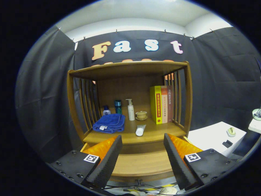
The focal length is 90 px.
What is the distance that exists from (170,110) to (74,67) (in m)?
1.362

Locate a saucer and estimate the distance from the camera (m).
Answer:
(141, 119), 0.623 m

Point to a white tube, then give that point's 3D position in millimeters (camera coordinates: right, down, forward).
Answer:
(140, 129), at (47, 182, 415)

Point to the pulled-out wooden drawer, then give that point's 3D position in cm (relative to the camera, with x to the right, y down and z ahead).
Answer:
(141, 164), at (3.5, 36.0, 30.2)

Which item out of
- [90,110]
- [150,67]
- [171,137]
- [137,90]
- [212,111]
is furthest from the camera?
[212,111]

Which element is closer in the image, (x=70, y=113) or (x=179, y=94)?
(x=179, y=94)

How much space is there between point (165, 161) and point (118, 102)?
1.745 ft

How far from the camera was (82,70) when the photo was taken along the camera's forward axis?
1.168ft

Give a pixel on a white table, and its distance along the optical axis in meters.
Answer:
[212, 136], 0.384 meters

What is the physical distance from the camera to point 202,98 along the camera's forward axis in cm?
83.4

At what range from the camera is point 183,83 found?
826mm

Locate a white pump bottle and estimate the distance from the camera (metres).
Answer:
[130,110], 0.660 metres

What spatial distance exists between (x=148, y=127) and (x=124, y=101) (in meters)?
0.305

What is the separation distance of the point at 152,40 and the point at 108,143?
4.468 ft

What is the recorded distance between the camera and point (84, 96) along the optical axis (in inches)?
19.60

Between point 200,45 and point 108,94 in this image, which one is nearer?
point 108,94

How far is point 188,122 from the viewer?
335 millimetres

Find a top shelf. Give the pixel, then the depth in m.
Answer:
[130,68], 0.418 m

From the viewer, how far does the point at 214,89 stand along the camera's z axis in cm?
82.1

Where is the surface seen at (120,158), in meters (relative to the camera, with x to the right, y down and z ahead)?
(-0.067, 0.360, 0.364)

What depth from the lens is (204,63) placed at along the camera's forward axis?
844mm

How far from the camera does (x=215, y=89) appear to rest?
2.689 ft

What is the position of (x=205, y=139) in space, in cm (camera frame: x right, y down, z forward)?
(51.0, 33.7, 38.7)
